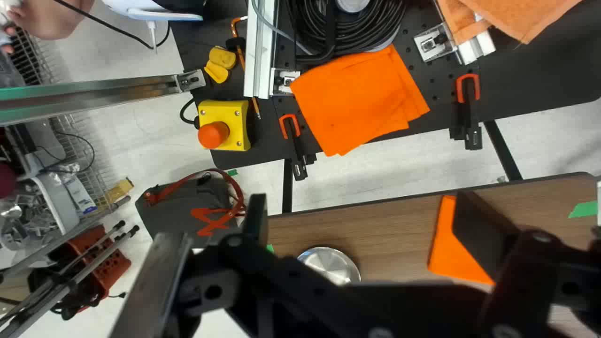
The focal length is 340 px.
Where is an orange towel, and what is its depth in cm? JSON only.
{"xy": [359, 99], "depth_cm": 52.5}
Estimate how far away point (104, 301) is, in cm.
181.9
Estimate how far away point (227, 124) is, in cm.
54.6
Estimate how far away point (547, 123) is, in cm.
122.2
